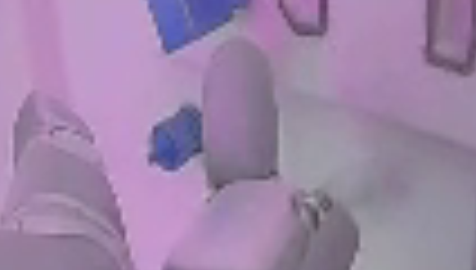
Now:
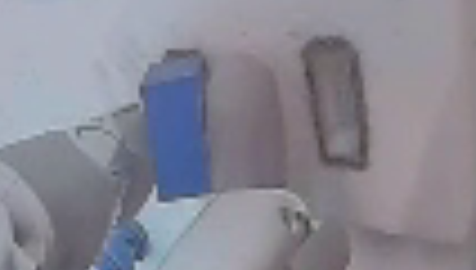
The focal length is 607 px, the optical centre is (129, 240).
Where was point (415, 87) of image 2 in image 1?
out of view
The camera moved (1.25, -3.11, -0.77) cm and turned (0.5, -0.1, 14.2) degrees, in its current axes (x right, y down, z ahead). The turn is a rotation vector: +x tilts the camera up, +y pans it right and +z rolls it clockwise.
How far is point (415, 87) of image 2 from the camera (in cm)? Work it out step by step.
In image 1: out of view, so can't triangulate
Depth ≈ 10.4 cm
